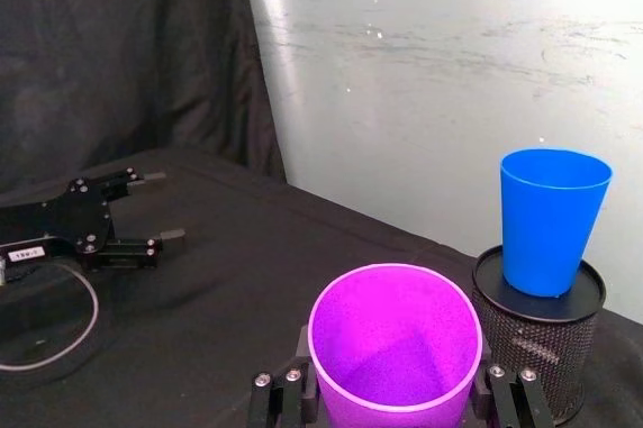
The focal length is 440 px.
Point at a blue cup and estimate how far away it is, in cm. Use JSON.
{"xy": [533, 188], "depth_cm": 24.8}
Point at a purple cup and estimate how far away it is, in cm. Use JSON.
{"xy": [396, 334], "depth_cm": 16.9}
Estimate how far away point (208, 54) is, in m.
0.878
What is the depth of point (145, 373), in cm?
36.1
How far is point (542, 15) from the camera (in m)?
0.625
